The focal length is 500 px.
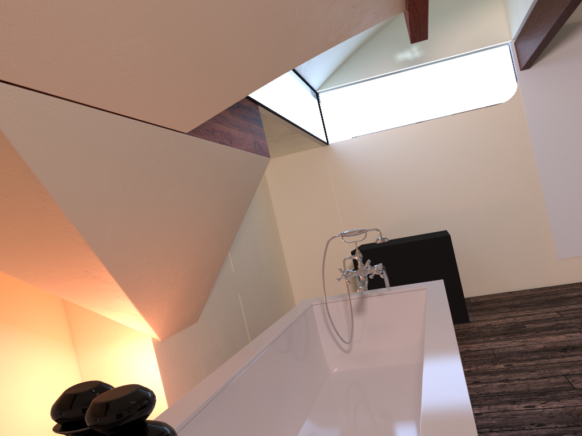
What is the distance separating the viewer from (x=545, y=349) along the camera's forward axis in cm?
328

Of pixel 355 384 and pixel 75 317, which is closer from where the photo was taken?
pixel 355 384

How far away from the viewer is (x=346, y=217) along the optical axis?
222 inches

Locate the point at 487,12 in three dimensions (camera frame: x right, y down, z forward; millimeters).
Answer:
(2021, -2321, 5169)

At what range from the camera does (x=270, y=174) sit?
19.1 feet

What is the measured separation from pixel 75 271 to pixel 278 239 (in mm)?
3798

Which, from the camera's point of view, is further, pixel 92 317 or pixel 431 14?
pixel 431 14

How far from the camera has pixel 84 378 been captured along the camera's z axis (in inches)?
123

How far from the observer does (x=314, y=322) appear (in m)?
2.74

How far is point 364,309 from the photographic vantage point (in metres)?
2.71

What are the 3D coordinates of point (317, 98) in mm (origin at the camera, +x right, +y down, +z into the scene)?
(303, -1567, 5646)

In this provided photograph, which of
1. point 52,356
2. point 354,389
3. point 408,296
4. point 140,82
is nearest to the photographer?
point 140,82

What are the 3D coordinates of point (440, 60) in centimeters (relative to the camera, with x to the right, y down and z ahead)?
(158, -188, 531)

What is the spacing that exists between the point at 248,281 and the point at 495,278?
2.62 meters

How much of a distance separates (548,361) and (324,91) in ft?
12.2

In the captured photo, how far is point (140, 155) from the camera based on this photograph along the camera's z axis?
189 centimetres

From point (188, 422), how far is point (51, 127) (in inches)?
35.4

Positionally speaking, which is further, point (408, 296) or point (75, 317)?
point (75, 317)

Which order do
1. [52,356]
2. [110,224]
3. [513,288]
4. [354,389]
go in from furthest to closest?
[513,288], [52,356], [354,389], [110,224]

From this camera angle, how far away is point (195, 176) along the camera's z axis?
2.40 meters

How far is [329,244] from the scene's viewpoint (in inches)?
224

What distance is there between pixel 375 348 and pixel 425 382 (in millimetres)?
1457

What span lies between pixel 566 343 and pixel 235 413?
263cm
